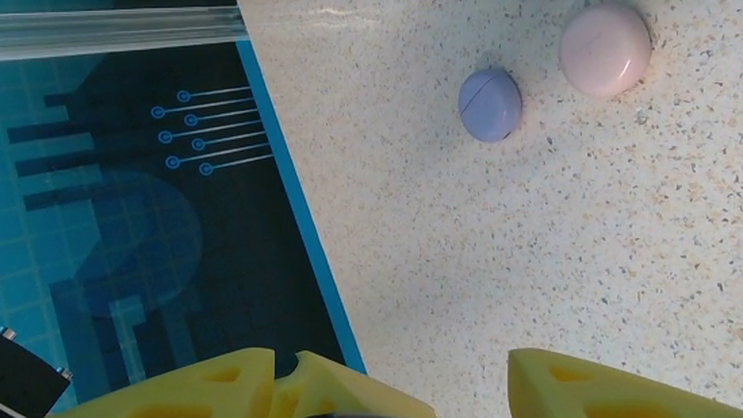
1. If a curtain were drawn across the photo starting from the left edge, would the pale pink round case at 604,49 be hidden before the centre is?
no
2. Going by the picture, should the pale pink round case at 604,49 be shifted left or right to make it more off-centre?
right
